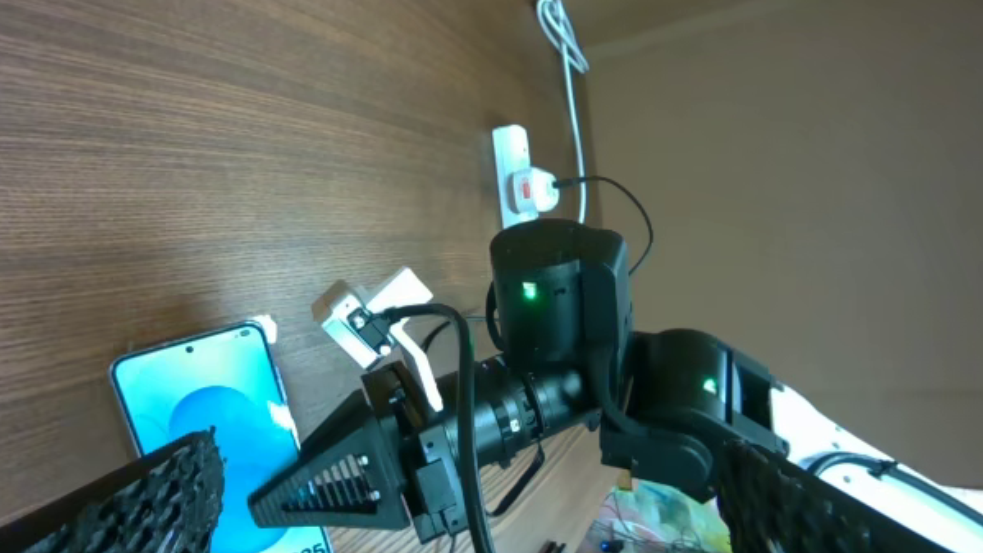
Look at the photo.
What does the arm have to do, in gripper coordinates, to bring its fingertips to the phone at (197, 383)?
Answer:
Left 0.144m, then down 0.095m, then forward 0.147m
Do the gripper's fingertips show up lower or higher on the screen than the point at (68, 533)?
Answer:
Higher
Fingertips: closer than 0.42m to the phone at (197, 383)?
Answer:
Yes
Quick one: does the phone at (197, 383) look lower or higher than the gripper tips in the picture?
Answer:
Higher
